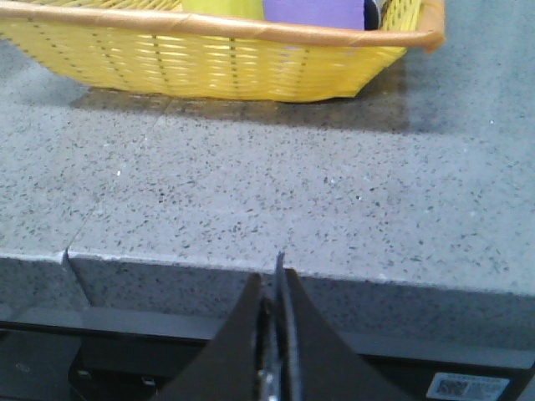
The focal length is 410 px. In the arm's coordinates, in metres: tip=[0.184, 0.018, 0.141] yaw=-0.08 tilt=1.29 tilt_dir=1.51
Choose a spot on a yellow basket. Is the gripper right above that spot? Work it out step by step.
Yellow basket: at (209, 59)
Where the gripper would land: (281, 373)
Gap right in the image ≈ -0.035 m
Gap up in the image ≈ 0.165 m
Image right, in the arm's axes = (cos(yaw), sin(yaw)) = (cos(-0.08), sin(-0.08)) = (0.997, -0.080)
Image up, in the arm's axes = (-sin(yaw), cos(yaw)) = (0.080, 0.997)
Move = gap right × image right + gap up × image up = -0.035 × (0.997, -0.080) + 0.165 × (0.080, 0.997) = (-0.022, 0.167) m
Goal = tip + move = (0.184, 0.018) + (-0.022, 0.167) = (0.162, 0.185) m
Length of the move = √((-0.022)² + 0.167²) = 0.168 m
Lined up (within 0.02 m)? 0.168 ≥ 0.02, so no
